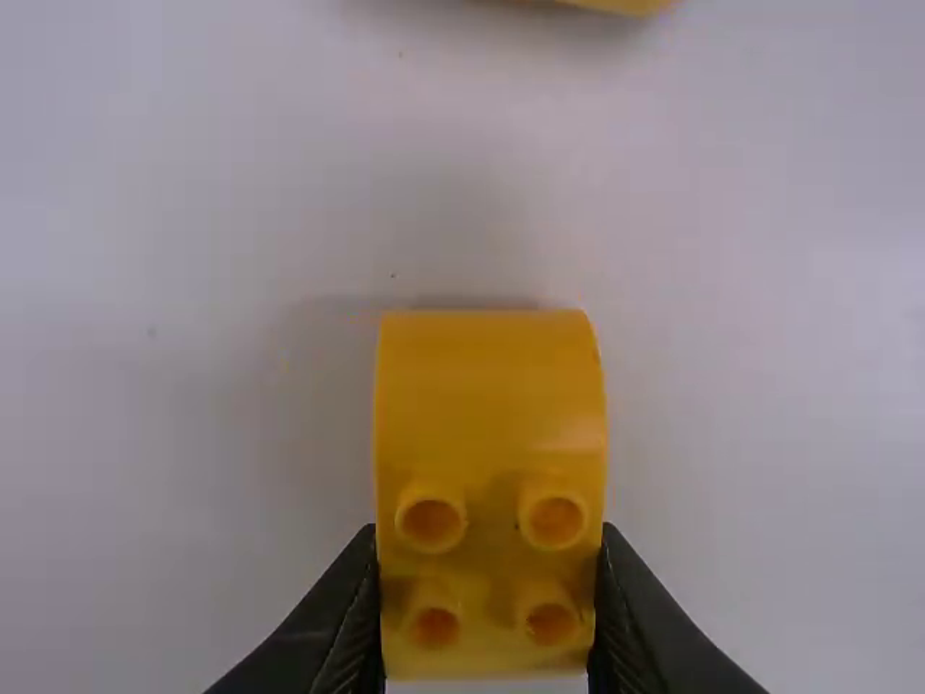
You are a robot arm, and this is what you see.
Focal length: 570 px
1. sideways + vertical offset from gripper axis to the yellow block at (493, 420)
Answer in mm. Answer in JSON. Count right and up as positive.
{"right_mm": 2, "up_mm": 32}
